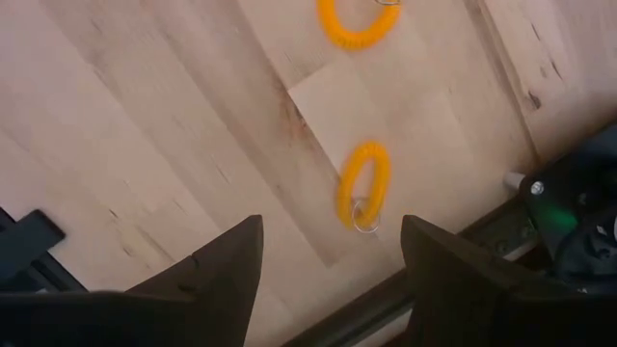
- How far away does the orange keychain at pixel column 363, row 186 sit from the point where this was shot in centimetres? No need to be exact.
- 23 cm
- Sideways distance, fingertips to the orange keychain at pixel column 363, row 186 in centimetres? No need to be exact.
- 3 cm to the right
